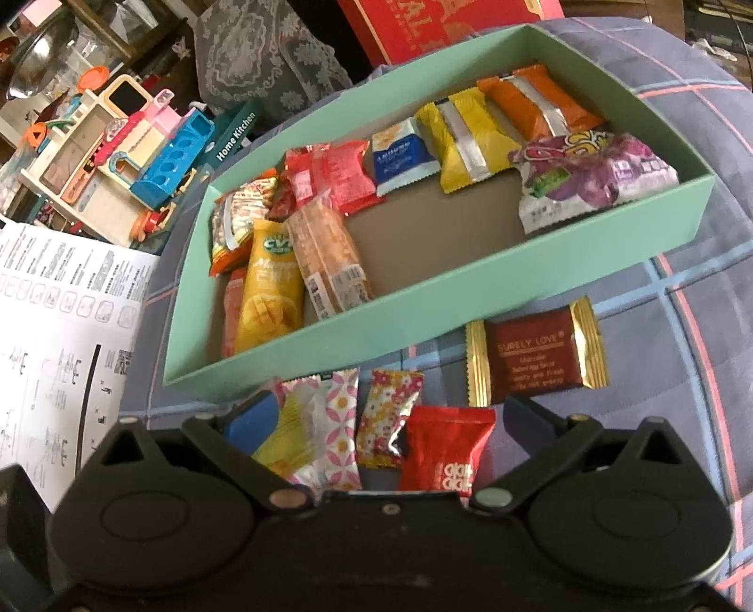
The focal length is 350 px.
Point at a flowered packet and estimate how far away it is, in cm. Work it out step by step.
Location: (385, 414)
Edges: (373, 469), (400, 370)
Apparent size = √((400 - 373)² + (469 - 370)²) = 103 px
Physical size ≈ 5.9 cm
Depth = focal length · physical size / apparent size = 350 · 5.9 / 103 = 20.0 cm
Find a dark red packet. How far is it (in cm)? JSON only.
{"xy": [536, 358], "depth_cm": 16.7}
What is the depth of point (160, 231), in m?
0.653
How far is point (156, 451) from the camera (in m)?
0.060
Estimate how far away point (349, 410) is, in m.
0.194
